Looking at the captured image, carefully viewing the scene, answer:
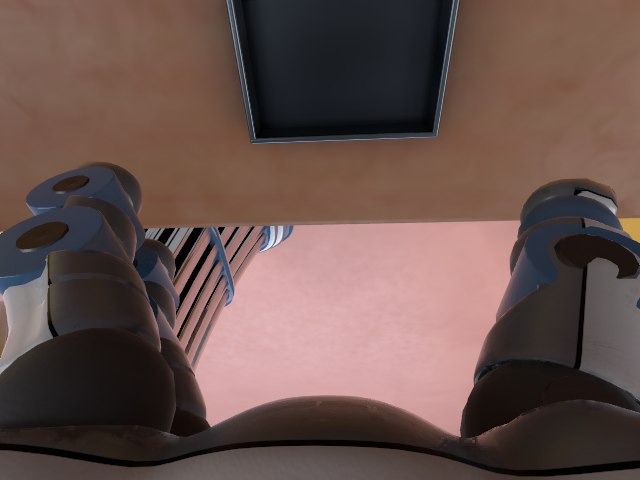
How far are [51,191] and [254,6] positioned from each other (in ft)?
0.60

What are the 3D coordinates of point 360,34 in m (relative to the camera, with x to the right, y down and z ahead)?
(0.026, -0.132, 0.216)

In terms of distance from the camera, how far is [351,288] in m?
1.48

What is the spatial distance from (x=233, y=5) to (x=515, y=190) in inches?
9.87

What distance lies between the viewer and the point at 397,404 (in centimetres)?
205.2

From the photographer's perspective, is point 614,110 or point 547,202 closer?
point 547,202

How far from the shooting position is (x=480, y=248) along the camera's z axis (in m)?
1.32

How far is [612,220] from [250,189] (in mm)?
249

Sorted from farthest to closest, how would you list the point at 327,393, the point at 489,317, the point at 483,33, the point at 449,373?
the point at 327,393, the point at 449,373, the point at 489,317, the point at 483,33

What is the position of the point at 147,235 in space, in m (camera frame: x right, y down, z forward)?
(-0.320, -0.008, 0.623)

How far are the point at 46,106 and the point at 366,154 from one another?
0.25 metres

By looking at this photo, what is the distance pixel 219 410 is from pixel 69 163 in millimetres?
2268

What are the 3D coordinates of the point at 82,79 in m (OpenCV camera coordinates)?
(-0.172, -0.116, 0.243)

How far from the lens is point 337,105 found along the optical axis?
0.24 meters

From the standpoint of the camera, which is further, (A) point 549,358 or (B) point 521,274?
(B) point 521,274

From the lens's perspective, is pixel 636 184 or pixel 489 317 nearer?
pixel 636 184

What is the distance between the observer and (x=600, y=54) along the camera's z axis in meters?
0.22

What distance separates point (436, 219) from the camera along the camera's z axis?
11.98 inches

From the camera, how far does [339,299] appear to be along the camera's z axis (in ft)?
4.98

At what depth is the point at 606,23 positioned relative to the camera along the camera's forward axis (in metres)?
0.21

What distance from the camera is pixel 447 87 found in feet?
0.78

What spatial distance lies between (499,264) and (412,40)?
1348 mm

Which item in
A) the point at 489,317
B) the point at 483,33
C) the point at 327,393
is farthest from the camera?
the point at 327,393
